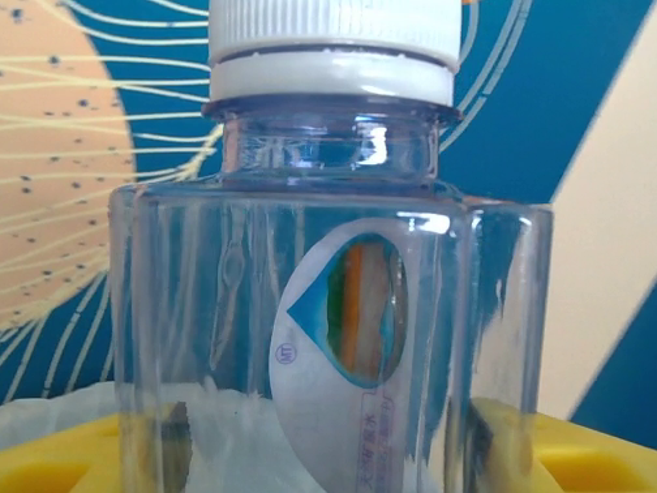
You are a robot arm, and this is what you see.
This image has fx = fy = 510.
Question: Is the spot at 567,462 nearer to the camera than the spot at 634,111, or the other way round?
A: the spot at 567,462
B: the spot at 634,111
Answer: A

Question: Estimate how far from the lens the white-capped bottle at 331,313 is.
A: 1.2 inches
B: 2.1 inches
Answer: B

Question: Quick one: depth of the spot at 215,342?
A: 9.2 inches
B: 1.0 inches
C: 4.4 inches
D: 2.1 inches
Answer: D

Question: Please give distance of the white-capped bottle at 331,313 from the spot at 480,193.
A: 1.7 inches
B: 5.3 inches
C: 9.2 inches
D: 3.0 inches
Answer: C

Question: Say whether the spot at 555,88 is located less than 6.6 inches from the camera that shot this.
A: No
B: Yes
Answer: A

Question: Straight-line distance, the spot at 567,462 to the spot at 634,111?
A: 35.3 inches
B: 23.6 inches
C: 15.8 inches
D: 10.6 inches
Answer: D

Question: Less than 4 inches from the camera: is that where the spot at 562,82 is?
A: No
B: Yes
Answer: A

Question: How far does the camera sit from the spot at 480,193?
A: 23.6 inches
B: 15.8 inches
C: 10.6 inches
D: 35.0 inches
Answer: C

